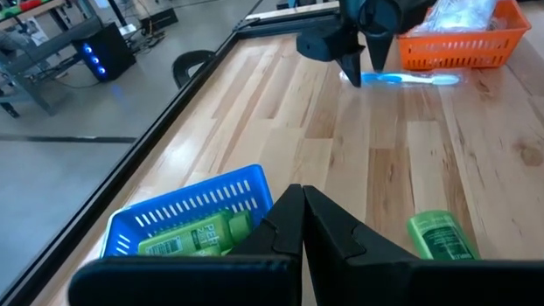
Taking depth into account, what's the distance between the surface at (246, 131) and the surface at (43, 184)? 2.32 metres
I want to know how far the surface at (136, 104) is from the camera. 2.68 metres
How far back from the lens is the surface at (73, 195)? 1.87 metres
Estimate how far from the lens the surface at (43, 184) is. 2.06 metres
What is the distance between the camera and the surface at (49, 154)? 2.38 metres
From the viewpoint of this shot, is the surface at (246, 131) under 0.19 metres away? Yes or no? no
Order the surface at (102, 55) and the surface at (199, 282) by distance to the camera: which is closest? the surface at (199, 282)
